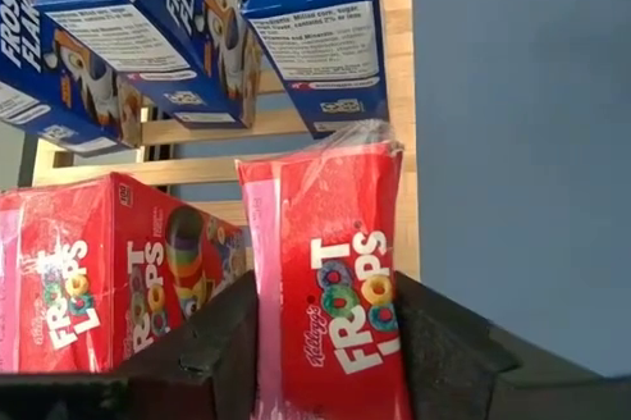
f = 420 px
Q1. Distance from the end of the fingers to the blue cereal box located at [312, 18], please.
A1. 81 mm

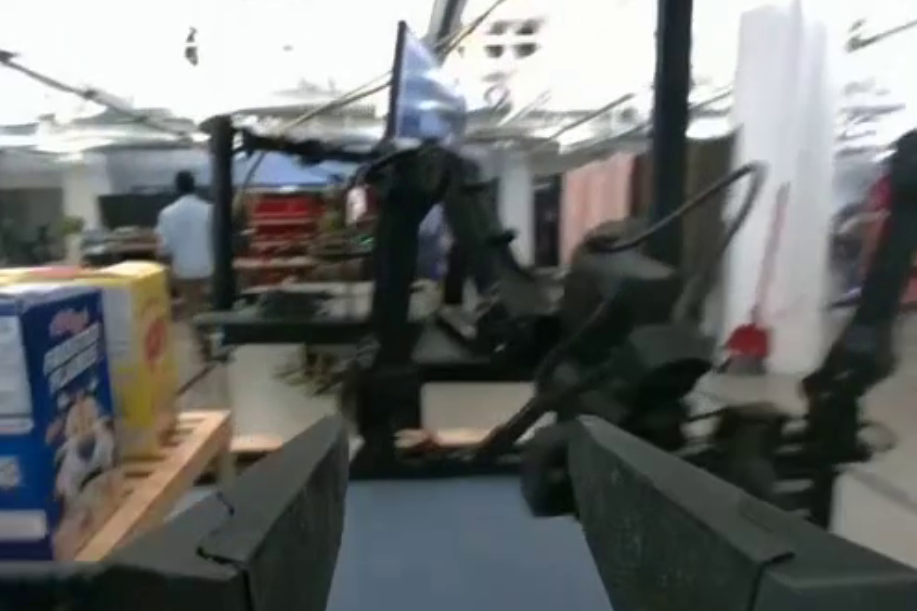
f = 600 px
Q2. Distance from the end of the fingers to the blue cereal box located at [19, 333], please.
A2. 220 mm

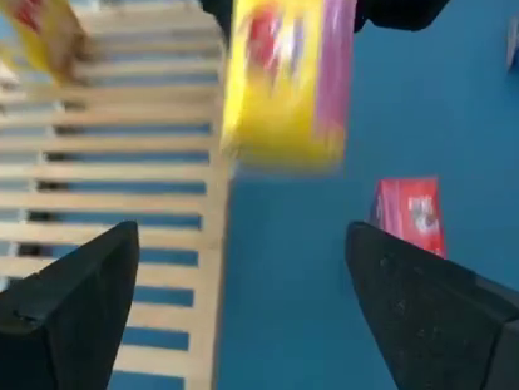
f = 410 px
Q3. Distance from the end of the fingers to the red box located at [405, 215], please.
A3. 250 mm

